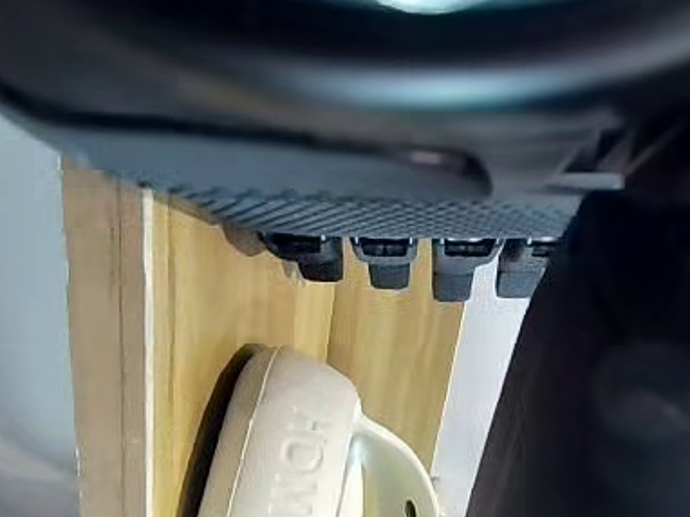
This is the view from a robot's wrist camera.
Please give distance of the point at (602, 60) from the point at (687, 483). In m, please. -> 0.038
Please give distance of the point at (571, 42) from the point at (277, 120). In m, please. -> 0.026
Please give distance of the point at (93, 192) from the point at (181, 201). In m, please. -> 0.012
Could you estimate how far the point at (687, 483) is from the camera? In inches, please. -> 1.7
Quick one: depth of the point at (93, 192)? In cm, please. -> 8.4
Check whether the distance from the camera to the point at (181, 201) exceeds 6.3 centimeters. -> Yes
